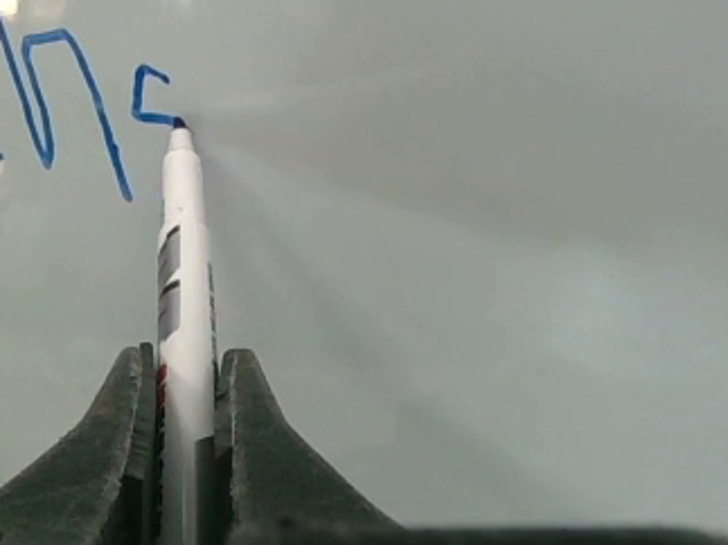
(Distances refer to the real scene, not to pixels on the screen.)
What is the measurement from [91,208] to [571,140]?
4.55 inches

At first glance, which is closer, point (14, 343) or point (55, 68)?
point (55, 68)

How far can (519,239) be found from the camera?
0.181 m

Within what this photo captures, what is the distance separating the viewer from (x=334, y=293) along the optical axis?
0.672ft

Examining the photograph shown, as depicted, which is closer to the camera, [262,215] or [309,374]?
[262,215]

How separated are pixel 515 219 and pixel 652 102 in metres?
0.035

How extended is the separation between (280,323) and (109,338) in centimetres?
5.5

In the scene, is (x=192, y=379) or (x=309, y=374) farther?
(x=309, y=374)

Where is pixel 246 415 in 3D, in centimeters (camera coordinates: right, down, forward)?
(-1.5, 1.8, 11.1)

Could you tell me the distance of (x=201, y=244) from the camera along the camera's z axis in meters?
0.158

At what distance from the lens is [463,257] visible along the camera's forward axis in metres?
0.188

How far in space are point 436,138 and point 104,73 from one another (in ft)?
0.246

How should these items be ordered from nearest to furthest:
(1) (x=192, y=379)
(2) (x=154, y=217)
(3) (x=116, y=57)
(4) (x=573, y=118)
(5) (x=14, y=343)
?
(1) (x=192, y=379) → (4) (x=573, y=118) → (3) (x=116, y=57) → (2) (x=154, y=217) → (5) (x=14, y=343)

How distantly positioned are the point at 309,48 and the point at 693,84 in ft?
0.222

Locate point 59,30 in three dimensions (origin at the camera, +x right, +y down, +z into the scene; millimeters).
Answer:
(-67, -54, 187)

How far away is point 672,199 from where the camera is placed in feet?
0.545

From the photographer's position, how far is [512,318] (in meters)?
0.191

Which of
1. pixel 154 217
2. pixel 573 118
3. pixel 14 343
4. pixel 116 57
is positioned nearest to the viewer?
pixel 573 118

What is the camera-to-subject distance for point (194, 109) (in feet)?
0.615

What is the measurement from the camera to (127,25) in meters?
0.181

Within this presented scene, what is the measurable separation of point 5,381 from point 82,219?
8.4 cm

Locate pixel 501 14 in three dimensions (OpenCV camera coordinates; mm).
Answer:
(23, -44, 155)

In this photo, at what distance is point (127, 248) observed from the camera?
8.55 inches
